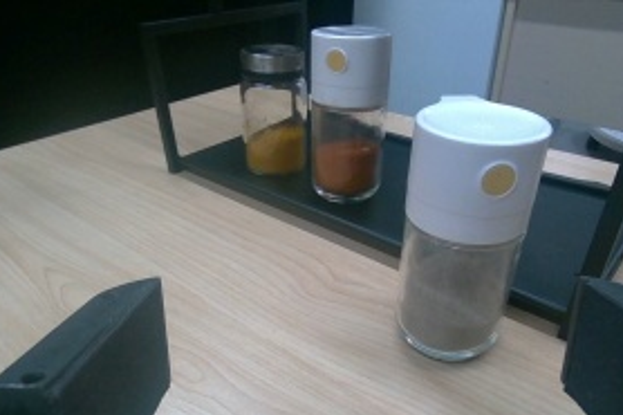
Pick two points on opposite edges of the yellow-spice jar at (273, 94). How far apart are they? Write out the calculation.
True size ≈ 11.3 cm
Edges: (273, 45), (273, 173)
Size in the image = 173 - 45 = 128 px
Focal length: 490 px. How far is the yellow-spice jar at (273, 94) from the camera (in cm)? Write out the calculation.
Distance = focal length · true size / size in the image = 490 · 11.3 / 128 = 43.3 cm
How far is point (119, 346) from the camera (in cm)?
7.7
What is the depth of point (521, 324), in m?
0.314
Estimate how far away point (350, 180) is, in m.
0.409
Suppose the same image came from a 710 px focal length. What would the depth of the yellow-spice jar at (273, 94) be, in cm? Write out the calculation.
Distance = focal length · true size / size in the image = 710 · 11.3 / 128 = 62.7 cm
